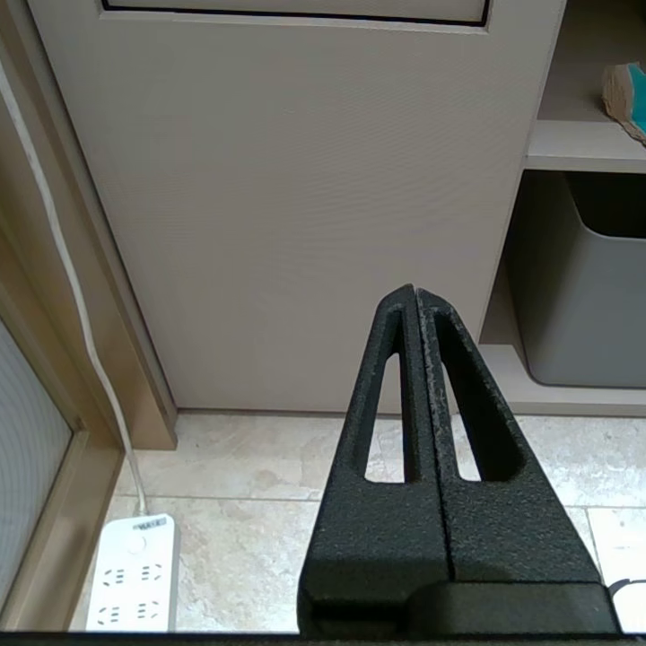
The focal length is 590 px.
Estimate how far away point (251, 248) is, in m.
0.623
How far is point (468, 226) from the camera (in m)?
0.600
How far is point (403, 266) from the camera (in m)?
0.643
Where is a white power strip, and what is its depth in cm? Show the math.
Location: (138, 548)
Endpoints: (94, 570), (177, 576)
Apparent size = sqrt((177 - 94)^2 + (576 - 570)^2) = 83 px
Real size ≈ 9.9 cm
Depth = focal length * real size / apparent size = 590 * 9.9 / 83 = 70.4 cm
